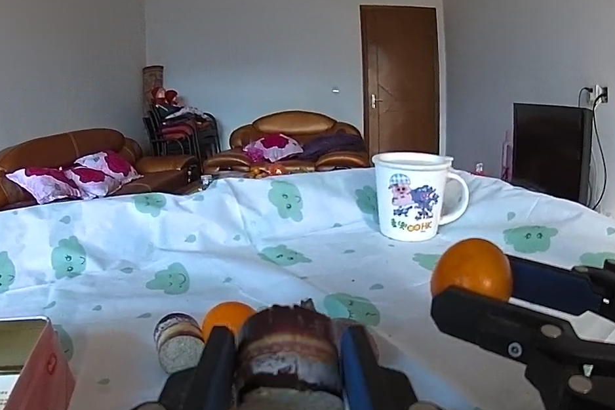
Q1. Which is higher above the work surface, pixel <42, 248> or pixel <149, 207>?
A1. pixel <149, 207>

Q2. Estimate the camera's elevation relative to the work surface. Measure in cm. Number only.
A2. 16.2

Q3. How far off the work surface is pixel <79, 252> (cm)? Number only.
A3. 1.5

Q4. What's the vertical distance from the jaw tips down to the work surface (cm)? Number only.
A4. 8.6

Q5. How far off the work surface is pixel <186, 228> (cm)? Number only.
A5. 2.0

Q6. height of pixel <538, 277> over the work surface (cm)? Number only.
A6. 9.2

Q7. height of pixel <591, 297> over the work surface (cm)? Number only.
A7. 8.9

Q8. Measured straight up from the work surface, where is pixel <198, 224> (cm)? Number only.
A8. 2.2

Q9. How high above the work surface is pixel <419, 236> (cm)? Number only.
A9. 0.0

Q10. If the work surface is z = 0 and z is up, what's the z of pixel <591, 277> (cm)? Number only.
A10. 9.5

